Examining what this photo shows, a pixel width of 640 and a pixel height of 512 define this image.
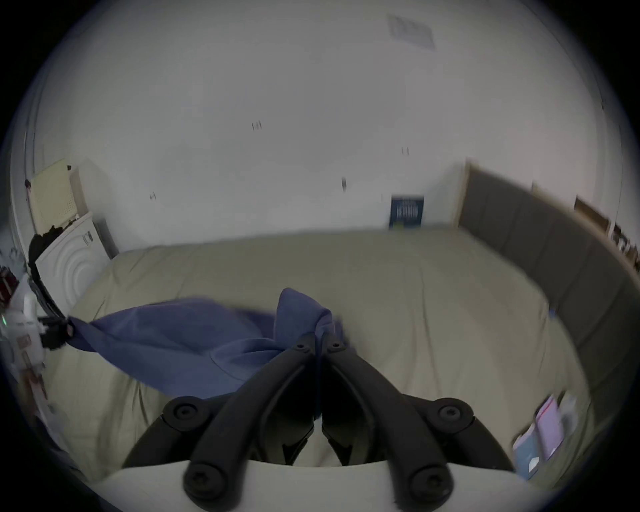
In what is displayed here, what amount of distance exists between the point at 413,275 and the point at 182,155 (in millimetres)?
1017

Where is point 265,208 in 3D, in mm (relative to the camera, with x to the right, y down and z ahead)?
(-245, -213, 803)

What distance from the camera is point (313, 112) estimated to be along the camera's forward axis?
23.28 inches

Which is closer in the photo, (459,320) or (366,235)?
(459,320)

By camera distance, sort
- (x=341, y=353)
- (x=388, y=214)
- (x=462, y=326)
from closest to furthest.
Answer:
(x=341, y=353) → (x=462, y=326) → (x=388, y=214)

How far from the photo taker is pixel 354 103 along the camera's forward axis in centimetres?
57.3

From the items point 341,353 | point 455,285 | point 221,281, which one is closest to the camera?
point 341,353

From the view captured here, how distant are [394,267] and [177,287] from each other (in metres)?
0.658

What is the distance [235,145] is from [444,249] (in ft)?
2.908

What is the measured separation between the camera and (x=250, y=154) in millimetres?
667

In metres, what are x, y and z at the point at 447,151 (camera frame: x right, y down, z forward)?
(0.601, -0.495, 0.669)

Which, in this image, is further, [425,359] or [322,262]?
[322,262]

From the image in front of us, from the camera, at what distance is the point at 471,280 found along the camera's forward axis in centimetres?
41.4

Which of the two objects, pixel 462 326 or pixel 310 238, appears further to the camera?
pixel 310 238

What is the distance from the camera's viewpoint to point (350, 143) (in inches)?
26.39

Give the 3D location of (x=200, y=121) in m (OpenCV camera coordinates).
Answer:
(-0.504, -0.567, 0.554)

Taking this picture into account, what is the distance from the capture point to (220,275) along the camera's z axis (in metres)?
0.519

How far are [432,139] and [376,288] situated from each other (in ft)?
2.397

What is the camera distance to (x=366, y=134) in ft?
2.124

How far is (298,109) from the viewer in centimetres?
58.3

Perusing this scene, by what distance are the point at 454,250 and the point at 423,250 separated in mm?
123

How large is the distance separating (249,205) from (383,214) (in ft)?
2.018

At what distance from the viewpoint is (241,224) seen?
0.836 metres
